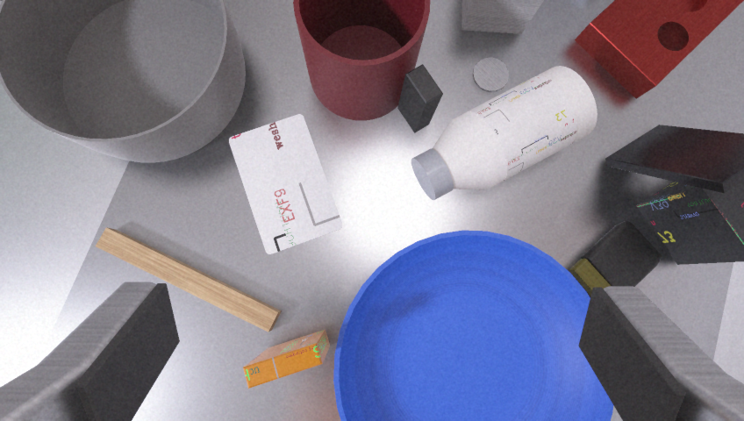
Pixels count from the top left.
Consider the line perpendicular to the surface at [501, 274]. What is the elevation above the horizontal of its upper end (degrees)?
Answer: about 57°
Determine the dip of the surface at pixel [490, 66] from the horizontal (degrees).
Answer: about 0°
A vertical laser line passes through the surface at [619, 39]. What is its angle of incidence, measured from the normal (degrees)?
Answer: about 0°
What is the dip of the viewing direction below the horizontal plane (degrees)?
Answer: about 81°
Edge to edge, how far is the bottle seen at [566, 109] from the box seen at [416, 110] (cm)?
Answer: about 1 centimetre
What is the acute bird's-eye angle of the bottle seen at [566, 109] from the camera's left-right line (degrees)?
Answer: about 29°
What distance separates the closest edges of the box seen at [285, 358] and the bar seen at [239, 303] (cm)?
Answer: about 1 centimetre
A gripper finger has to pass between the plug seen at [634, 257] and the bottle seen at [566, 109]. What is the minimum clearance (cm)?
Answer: about 6 centimetres
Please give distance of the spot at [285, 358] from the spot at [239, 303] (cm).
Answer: about 7 centimetres
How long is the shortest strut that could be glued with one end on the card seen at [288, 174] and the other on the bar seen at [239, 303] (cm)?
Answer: about 3 centimetres
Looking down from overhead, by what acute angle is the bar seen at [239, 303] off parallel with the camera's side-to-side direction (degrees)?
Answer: about 26°
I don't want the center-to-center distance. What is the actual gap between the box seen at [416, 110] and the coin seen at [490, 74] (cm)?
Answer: about 5 centimetres
